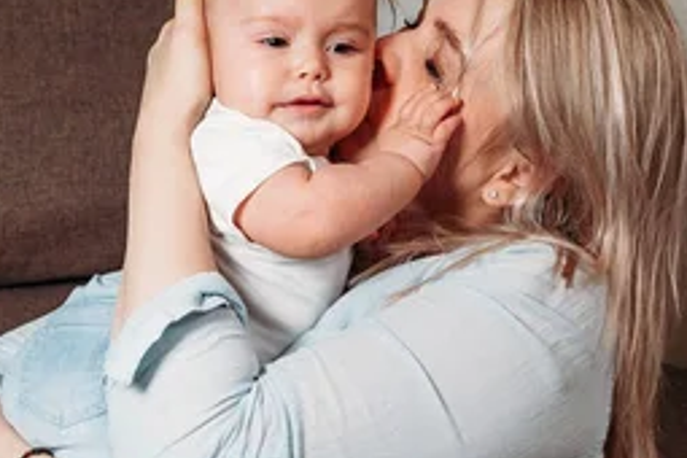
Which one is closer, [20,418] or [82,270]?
[20,418]

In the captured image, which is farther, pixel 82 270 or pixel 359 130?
pixel 82 270

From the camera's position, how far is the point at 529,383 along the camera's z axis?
1.13m

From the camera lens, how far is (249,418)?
1067mm

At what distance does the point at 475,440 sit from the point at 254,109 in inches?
13.0

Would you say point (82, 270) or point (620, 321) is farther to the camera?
point (82, 270)

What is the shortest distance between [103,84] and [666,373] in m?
0.80

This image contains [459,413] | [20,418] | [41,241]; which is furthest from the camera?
[41,241]

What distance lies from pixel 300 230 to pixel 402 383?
0.51ft

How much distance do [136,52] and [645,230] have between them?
113 centimetres

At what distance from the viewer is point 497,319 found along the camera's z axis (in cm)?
114

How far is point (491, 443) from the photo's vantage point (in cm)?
111

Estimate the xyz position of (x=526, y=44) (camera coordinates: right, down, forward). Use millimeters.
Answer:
(129, -130, 1227)

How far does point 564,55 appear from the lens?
1.22m

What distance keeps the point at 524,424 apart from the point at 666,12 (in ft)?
1.06

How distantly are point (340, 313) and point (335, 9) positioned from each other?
0.24 m

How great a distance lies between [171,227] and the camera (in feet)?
3.79

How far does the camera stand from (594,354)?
1177 mm

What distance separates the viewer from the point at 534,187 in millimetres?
1285

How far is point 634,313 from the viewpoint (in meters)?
1.22

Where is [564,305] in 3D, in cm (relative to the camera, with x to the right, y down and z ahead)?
(15, 5, 117)

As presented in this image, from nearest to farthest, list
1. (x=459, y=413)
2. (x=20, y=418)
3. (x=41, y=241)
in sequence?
(x=459, y=413), (x=20, y=418), (x=41, y=241)

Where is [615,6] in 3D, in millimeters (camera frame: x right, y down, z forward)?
(189, -155, 1219)
